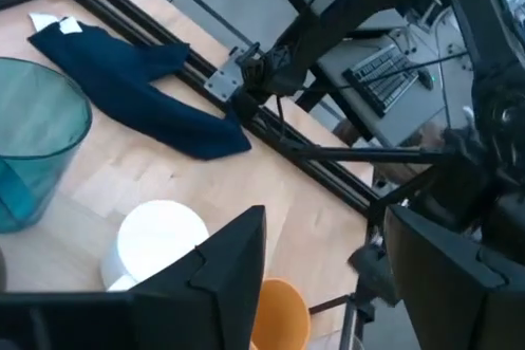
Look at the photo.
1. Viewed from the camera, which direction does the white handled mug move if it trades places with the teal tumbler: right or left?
left
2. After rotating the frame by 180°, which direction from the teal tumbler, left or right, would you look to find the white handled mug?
left
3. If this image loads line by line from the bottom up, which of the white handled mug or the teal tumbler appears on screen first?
the white handled mug
